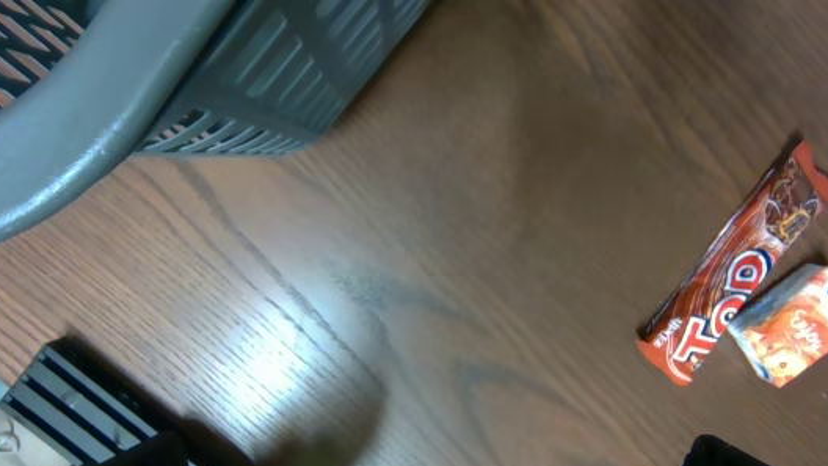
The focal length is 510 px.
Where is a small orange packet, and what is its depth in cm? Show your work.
Position in the image: (805, 324)
Edge pixels: (771, 289), (821, 356)
Size in the image = sqrt((821 - 771)^2 + (356 - 289)^2) = 84 px
Actual size: about 5.3 cm
Distance = focal length * actual size / size in the image = 510 * 5.3 / 84 = 32.2 cm
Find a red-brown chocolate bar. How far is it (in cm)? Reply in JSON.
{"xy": [736, 267], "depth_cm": 34.2}
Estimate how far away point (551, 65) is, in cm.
34.7
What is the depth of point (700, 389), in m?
0.374
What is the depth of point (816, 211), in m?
0.338
